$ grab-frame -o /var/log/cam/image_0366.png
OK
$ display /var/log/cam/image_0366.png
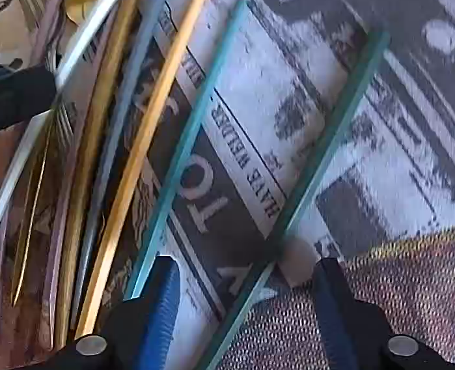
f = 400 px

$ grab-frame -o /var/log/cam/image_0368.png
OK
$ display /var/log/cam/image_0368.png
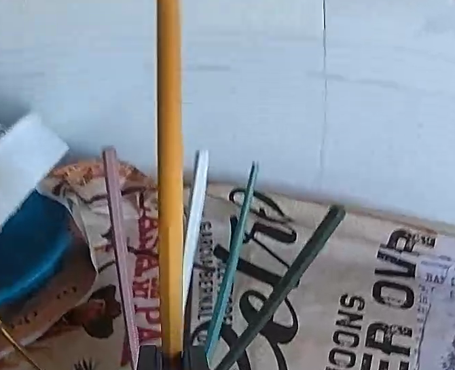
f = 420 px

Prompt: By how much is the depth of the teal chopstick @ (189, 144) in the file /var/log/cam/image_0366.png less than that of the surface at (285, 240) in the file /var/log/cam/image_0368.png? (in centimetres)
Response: 26

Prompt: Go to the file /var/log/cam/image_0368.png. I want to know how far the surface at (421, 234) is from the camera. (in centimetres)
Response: 33

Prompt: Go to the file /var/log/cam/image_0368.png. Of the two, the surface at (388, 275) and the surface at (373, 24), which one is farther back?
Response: surface at (388, 275)

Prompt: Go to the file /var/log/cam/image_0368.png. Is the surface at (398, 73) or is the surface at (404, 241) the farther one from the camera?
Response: surface at (404, 241)

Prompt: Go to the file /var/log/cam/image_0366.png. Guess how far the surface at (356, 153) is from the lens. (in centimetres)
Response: 13

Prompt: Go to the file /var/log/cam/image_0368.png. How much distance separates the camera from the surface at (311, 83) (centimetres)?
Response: 32

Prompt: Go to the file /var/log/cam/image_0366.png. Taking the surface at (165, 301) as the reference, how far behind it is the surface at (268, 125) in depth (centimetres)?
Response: 4

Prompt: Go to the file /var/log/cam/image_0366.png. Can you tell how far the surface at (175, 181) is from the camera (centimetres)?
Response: 14

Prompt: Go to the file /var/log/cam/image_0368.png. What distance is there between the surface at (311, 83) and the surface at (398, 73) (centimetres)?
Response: 7

